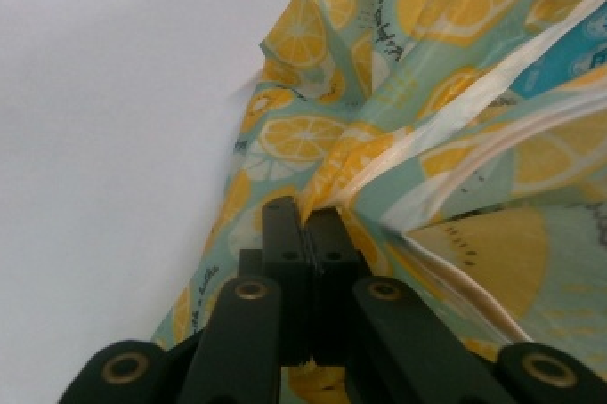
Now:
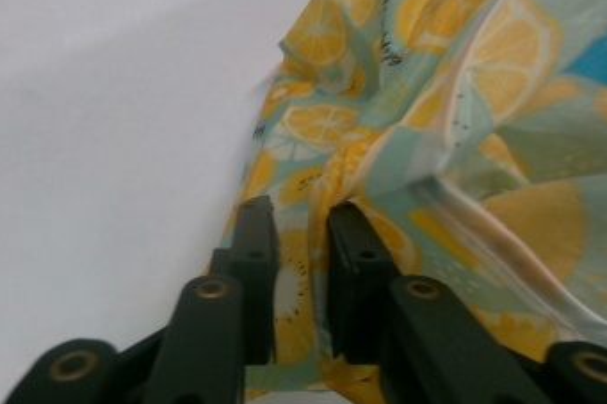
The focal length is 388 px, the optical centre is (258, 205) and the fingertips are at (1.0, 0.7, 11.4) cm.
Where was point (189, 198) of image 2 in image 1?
[171, 212]
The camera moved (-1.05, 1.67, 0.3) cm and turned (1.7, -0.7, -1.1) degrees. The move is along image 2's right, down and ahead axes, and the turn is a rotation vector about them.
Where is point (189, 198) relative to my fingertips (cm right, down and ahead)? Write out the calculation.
Same point in image 1: (171, 212)
Lens distortion: small
Without the rotation = (171, 212) rotated by (-1.7, 0.7, 1.1) degrees = (176, 222)
Disparity in y = 222 - 198 = 24 px
Pixels from centre = 222 - 205 = 17 px
Depth = (focal length × move down - pixels from centre × move ahead) / disparity = (388 × 1.67 - 17 × 0.3) / 24 = (647.96 - 5.1) / 24 = 642.86 / 24 = 26.8 cm
Right of the camera = (x - centre x) × depth / focal length = (189 - 258) × 26.8 / 388 = -4.8 cm
Down from the camera = (y - centre y) × depth / focal length = (198 - 205) × 26.8 / 388 = -0.5 cm
Offset = (right, down, depth) - fingertips = (-4.8, -0.5, 26.8) - (1.0, 0.7, 11.4) = (-5.8, -1.2, 15.4) cm
Between the fingers? no
